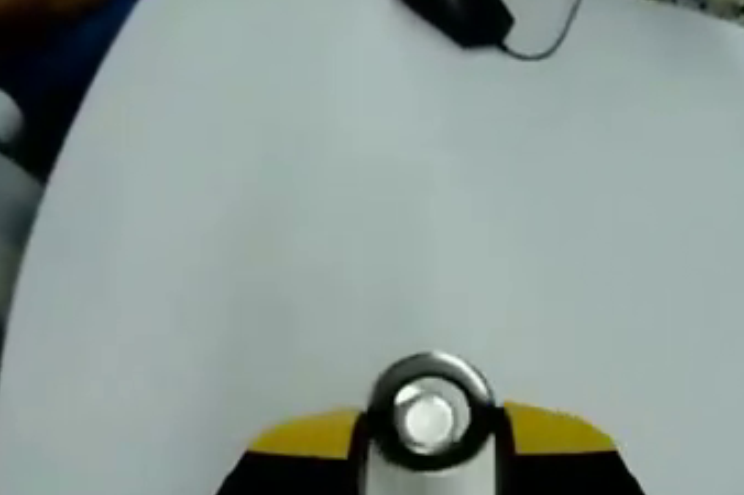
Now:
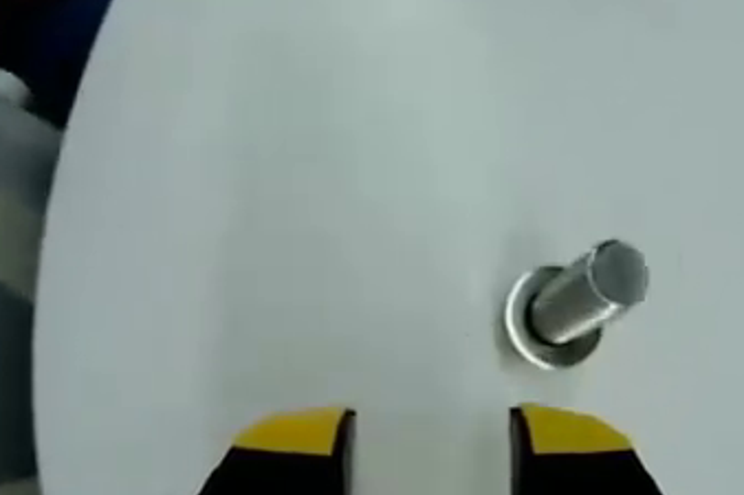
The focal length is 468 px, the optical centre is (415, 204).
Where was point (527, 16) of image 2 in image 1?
[454, 138]
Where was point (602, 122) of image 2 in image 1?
[499, 248]
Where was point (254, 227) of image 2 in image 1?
[187, 304]
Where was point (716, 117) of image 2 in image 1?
[620, 247]
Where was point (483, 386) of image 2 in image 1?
hidden
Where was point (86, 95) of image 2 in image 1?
[69, 156]
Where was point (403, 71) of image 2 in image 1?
[330, 184]
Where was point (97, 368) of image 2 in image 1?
[53, 393]
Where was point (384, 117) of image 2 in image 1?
[305, 225]
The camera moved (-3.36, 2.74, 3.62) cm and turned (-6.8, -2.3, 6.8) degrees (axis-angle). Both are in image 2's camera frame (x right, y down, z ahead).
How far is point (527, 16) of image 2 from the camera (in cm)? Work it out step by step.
In image 1: (454, 138)
Lens distortion: too large to triangulate
Depth by eye ~ 23.8 cm
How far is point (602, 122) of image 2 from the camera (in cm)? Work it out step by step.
In image 1: (499, 248)
Lens distortion: too large to triangulate
Depth by eye ~ 20.9 cm
